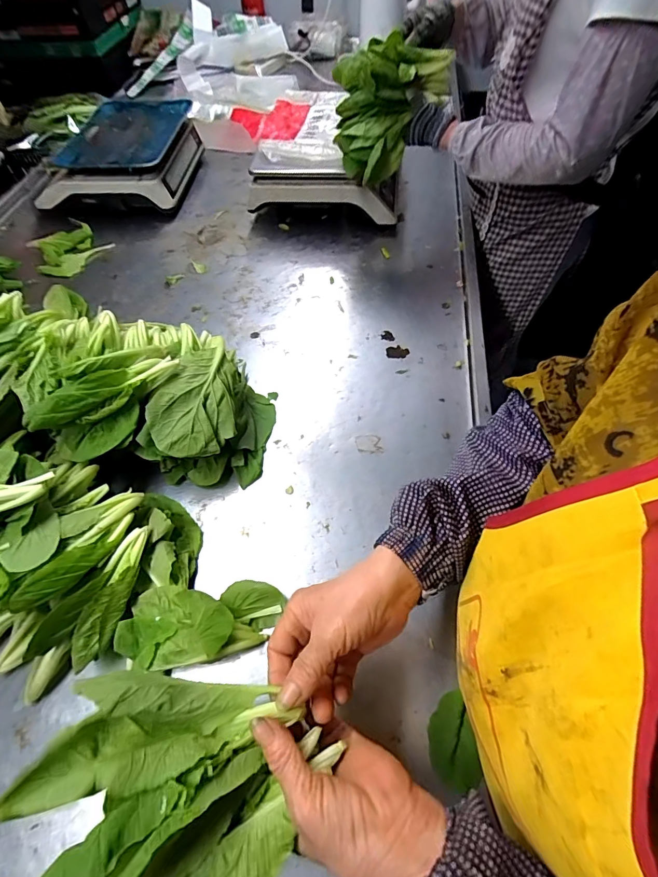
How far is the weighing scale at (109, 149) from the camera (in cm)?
100.2
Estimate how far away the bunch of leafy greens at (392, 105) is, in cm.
69.0
